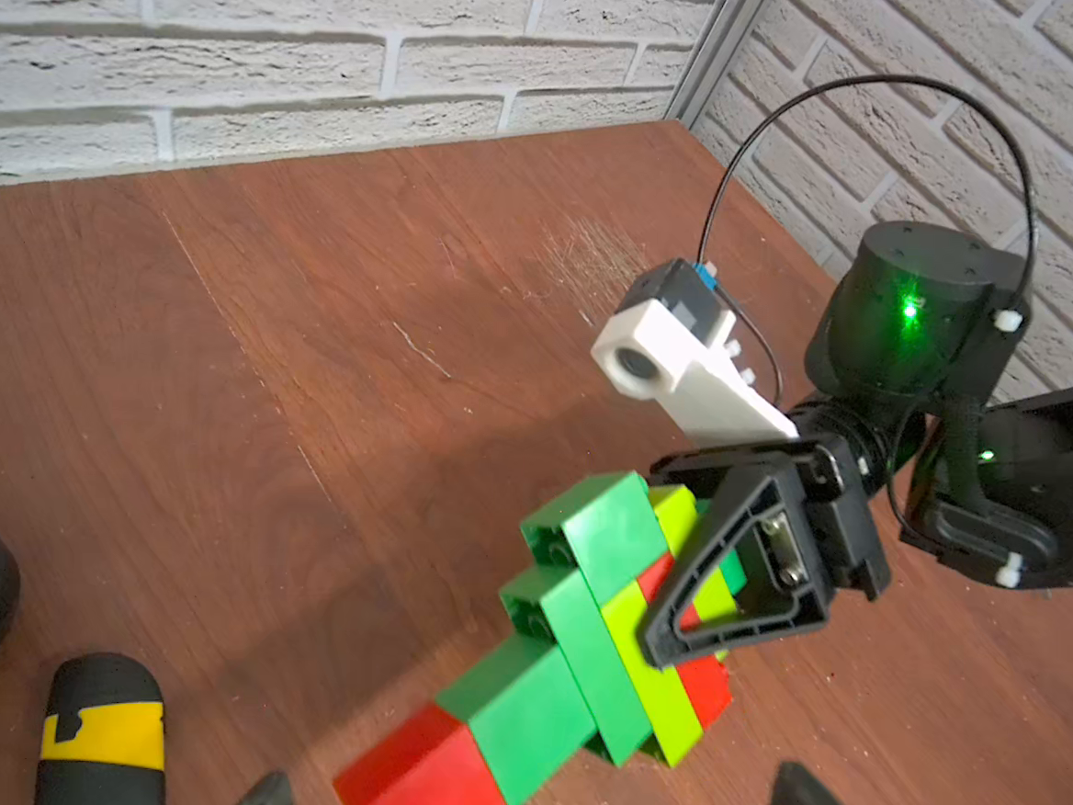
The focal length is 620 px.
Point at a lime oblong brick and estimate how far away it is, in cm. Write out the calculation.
Pixel: (659, 686)
Opposite edges: (618, 594), (686, 752)
Size in pixels = sqrt((686 - 618)^2 + (752 - 594)^2) = 172 px
True size: about 6.4 cm
Distance from the camera = focal length * true size / size in pixels = 620 * 6.4 / 172 = 23.1 cm
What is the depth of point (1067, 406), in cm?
27.7
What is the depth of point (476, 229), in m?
0.488
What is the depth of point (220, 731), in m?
0.254
